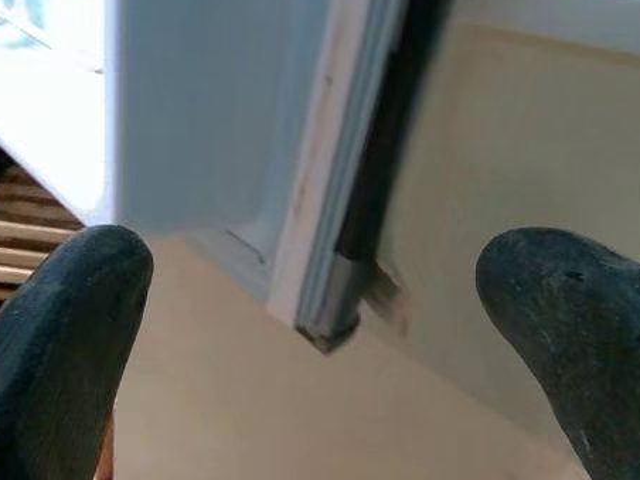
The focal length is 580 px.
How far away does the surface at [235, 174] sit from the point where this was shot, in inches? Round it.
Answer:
About 8 inches from the camera.
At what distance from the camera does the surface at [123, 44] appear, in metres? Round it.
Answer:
Around 0.15 metres.
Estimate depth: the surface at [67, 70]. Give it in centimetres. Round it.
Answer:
It's roughly 30 centimetres from the lens.
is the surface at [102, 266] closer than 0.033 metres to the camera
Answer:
No.
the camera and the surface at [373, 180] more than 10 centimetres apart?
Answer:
Yes.
